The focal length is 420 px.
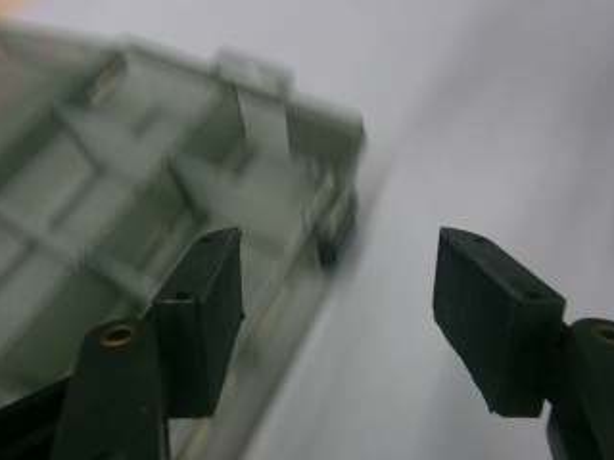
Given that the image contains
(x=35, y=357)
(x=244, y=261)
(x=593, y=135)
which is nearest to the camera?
(x=35, y=357)

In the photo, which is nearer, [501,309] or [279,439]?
[501,309]

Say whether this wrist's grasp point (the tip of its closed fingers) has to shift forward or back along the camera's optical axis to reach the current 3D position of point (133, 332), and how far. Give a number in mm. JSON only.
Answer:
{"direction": "back", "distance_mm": 46}

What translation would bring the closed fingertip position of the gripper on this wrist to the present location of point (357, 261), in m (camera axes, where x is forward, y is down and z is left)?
(0.070, 0.006, -0.013)

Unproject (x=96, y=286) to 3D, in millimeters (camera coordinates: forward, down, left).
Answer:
(159, 22, 81)

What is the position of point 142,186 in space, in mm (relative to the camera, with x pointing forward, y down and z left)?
(160, -17, 63)

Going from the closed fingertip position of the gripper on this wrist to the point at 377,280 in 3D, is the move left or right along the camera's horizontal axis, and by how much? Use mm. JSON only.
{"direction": "right", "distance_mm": 20}

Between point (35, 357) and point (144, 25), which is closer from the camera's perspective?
point (35, 357)

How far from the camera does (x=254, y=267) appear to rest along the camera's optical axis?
0.18m

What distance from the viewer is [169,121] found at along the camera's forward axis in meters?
0.23

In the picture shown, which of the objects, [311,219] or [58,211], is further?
[58,211]

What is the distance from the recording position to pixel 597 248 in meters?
0.18

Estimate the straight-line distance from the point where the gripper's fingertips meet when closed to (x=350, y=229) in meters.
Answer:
0.07

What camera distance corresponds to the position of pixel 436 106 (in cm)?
22.6

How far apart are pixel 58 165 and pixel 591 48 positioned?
0.30 meters

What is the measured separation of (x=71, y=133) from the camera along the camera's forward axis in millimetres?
191

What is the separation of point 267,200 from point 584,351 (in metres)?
0.11

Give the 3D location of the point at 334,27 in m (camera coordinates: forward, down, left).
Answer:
(0.262, -0.128, -0.018)

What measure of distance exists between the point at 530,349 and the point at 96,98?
214mm

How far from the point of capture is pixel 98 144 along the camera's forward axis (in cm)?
18.8

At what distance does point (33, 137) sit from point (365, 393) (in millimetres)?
176

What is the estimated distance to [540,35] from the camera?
0.816 feet

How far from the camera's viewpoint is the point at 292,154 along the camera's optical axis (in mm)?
205

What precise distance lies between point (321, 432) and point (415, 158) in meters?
0.13

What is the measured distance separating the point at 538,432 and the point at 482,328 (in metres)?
0.10

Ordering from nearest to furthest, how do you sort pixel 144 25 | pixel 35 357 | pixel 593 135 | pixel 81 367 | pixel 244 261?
pixel 81 367 → pixel 35 357 → pixel 244 261 → pixel 593 135 → pixel 144 25

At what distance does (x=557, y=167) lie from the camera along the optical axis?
20.3cm
